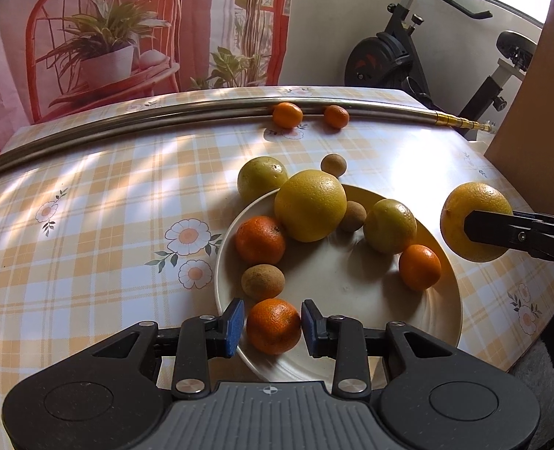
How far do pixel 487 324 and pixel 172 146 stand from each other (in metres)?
0.398

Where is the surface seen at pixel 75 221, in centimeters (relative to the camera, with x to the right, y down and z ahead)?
(-19.9, -0.6, 21.9)

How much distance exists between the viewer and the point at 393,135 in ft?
1.304

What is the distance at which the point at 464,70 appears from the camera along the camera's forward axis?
0.899 metres

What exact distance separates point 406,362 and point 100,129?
1.296ft

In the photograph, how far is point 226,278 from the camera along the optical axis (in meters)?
0.182

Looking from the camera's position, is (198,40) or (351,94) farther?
(198,40)

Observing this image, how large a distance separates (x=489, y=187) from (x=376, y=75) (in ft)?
4.043

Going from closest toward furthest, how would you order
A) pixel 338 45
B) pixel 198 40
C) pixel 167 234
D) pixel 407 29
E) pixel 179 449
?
pixel 179 449 → pixel 167 234 → pixel 198 40 → pixel 407 29 → pixel 338 45

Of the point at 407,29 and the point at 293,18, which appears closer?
the point at 407,29

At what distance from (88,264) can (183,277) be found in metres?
0.089

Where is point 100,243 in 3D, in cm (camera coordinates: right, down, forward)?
(-15.6, 1.5, 20.8)

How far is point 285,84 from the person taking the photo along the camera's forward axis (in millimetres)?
1384

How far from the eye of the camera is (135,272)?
196 mm

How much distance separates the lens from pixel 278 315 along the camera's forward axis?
0.450 ft

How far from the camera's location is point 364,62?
1164 mm

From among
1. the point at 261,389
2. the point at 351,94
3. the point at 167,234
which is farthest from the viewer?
the point at 351,94

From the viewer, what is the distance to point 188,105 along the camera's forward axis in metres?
0.330

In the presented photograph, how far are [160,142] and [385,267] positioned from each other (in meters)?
0.291

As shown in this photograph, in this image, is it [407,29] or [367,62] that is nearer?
[407,29]

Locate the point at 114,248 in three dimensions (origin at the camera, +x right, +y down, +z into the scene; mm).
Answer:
(-139, 19, 207)

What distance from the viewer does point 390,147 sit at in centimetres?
37.0

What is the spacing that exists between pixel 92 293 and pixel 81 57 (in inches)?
21.97
